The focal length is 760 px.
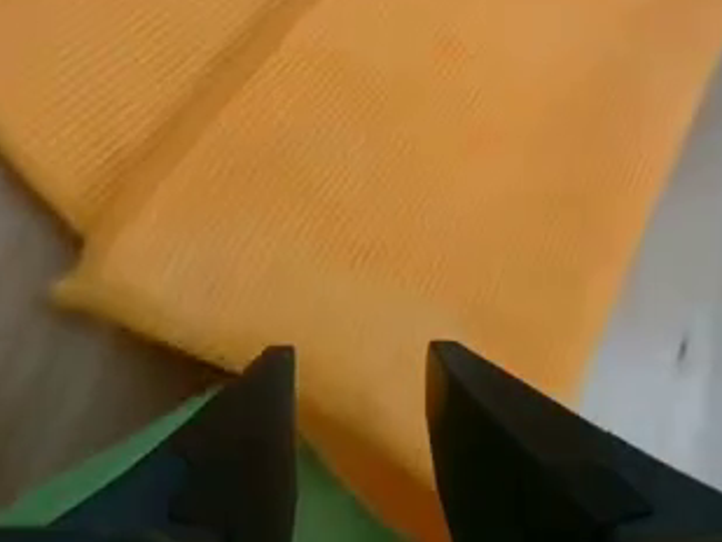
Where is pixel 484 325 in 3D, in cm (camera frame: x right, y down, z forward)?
(2.9, 1.3, 18.4)

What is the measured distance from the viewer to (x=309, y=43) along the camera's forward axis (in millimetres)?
172

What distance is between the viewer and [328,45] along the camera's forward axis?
175 millimetres

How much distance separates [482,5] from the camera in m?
0.206

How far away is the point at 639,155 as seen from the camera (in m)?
0.231

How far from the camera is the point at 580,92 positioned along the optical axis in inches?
8.70

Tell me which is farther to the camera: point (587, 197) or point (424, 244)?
point (587, 197)

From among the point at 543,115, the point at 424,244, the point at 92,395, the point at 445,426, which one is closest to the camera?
the point at 445,426

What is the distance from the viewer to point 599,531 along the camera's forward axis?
6.1 cm

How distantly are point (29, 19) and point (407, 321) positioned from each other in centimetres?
10.0

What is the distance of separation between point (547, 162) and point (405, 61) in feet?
0.161

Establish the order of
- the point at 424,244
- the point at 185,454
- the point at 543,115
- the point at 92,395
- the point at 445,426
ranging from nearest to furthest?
the point at 185,454
the point at 445,426
the point at 92,395
the point at 424,244
the point at 543,115

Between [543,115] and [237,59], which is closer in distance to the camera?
[237,59]

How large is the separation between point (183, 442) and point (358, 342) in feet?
0.296

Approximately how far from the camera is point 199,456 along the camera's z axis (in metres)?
0.069

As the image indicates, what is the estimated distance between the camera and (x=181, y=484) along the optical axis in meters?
0.064

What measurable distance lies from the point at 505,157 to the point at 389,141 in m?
0.037

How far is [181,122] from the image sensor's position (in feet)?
0.499

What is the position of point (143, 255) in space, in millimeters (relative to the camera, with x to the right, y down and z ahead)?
(-42, -3, 142)

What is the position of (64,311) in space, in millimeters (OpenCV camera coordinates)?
(-56, 8, 139)

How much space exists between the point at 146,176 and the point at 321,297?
0.044 metres

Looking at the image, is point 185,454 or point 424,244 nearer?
point 185,454

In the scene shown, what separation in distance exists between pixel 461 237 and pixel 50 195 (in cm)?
9.5
